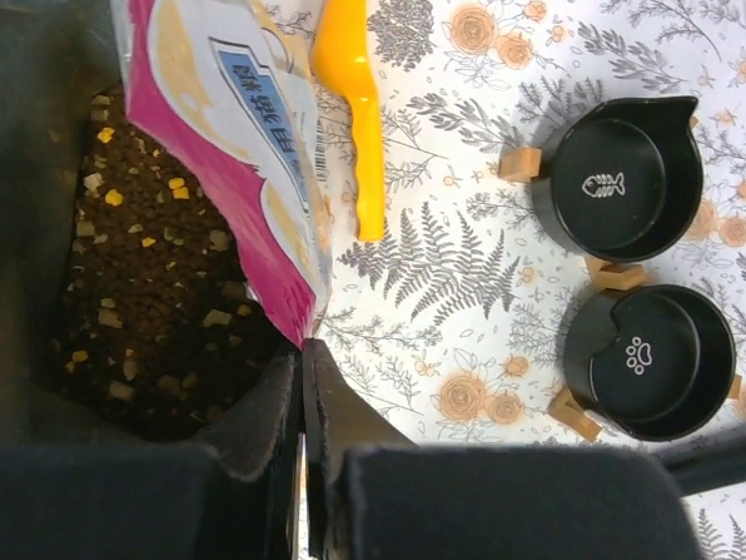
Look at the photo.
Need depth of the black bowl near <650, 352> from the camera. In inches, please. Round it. Maybe 18 inches.
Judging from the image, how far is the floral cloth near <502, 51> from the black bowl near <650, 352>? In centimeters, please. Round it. Best guess: 29 centimeters.
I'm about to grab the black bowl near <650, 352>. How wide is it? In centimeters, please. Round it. Somewhere near 13 centimeters.
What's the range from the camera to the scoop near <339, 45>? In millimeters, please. About 404 millimeters from the camera.
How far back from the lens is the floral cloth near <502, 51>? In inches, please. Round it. Around 18 inches.
